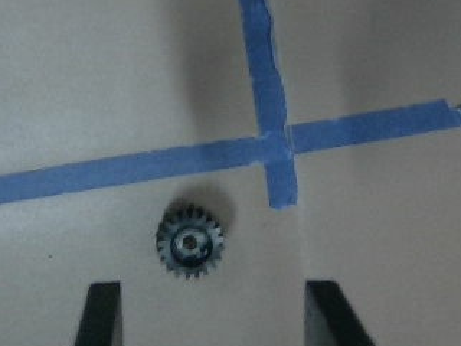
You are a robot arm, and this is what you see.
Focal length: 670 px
Input: Give me the depth of the bearing gear. Answer in inches.
Output: about 8.7 inches
Input: How wide does the bearing gear measure (inches)?
Output: about 0.9 inches
